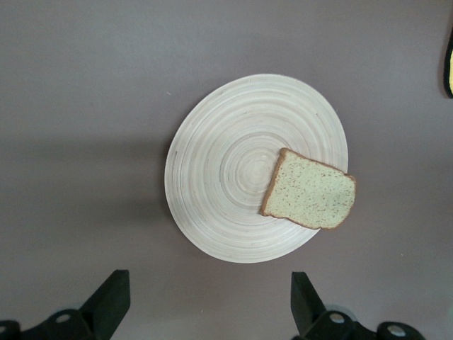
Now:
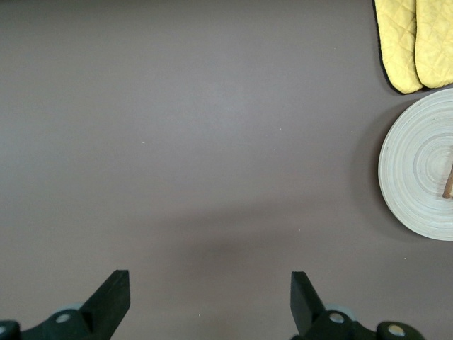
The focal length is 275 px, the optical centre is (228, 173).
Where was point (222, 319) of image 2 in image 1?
[228, 315]
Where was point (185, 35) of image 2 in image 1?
out of view
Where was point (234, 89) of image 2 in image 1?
[302, 48]
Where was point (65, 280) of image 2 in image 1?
[20, 275]
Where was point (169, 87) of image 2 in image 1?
[222, 21]
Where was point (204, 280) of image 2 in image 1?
[218, 275]
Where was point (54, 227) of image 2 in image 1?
[7, 200]
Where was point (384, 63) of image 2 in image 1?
out of view
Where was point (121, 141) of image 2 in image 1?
[138, 85]
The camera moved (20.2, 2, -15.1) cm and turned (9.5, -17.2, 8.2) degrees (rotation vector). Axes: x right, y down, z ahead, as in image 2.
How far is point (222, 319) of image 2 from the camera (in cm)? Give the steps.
Match in image 1: (228, 315)
Lens distortion: small
Without the rotation = (228, 315) rotated by (-9.5, 17.2, -8.2) degrees = (346, 382)
Shift in x = 346 − 222 = 124 px
Pixels from centre = 346 − 228 = 118 px
Depth = (focal length × move right − pixels from centre × move ahead) / shift = (275 × 20.2 − 118 × (-15.1)) / 124 = (5555 − (-1781.8)) / 124 = 7336.8 / 124 = 59.2 cm
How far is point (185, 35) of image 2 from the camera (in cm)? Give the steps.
Match in image 1: out of view, so can't triangulate
Depth ≈ 53.9 cm
